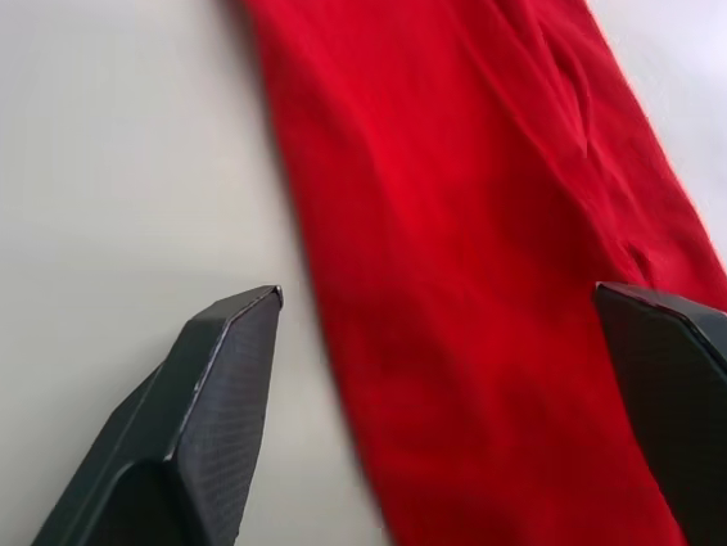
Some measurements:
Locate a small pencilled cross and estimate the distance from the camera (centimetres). The camera can't see the small pencilled cross from here.
Give the pixel coordinates of a red cloth. <486, 211>
